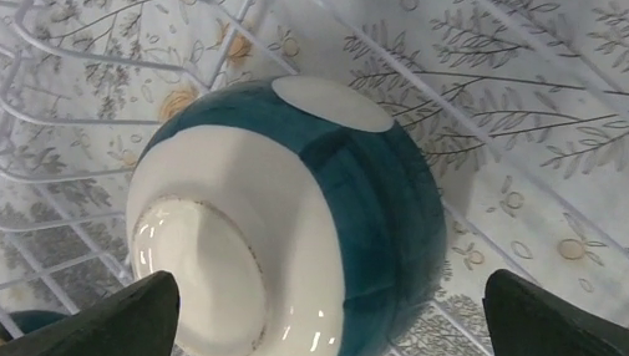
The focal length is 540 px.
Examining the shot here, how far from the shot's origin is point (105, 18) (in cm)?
28.8

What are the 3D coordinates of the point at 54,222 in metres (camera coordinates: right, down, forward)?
(-0.172, 0.030, 0.360)

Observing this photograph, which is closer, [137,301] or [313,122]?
[137,301]

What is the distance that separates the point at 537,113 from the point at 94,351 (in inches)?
6.15

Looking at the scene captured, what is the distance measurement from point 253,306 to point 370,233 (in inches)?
1.55

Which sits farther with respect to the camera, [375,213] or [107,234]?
[107,234]

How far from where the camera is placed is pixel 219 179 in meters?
0.153

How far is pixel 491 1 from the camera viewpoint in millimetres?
185

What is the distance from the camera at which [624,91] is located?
16.9 centimetres

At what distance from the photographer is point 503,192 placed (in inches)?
7.79

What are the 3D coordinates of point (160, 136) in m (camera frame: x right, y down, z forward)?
(-0.050, -0.013, 0.178)

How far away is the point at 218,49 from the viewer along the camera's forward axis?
0.832 feet

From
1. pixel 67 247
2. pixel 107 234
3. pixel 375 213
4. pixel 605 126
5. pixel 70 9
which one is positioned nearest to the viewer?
pixel 375 213

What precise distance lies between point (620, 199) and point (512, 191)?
0.118 feet

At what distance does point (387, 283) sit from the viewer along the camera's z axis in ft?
0.517

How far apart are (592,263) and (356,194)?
0.098 m

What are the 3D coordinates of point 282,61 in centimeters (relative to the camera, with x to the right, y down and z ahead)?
(-1.4, -5.0, 23.6)

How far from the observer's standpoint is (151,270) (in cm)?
17.1

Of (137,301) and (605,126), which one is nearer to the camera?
(137,301)

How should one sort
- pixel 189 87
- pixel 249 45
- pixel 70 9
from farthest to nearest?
pixel 70 9 > pixel 189 87 > pixel 249 45

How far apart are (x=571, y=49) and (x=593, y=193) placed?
49 mm

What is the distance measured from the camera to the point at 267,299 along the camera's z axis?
15.0 cm

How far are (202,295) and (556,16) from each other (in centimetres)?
14.3
